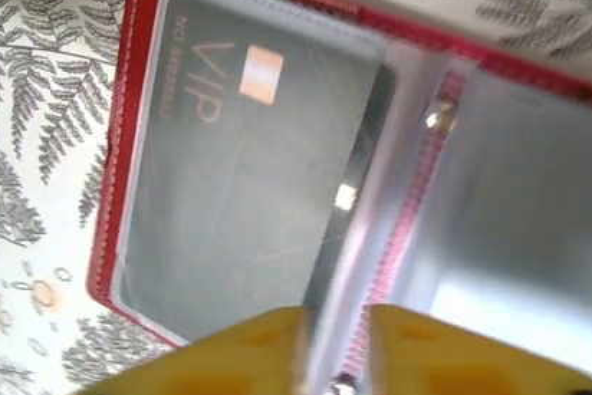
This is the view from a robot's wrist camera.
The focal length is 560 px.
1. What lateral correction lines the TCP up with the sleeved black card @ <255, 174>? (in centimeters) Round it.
left by 2 cm
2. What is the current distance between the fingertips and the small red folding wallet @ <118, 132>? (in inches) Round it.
3 in
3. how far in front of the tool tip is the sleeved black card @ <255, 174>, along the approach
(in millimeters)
40 mm
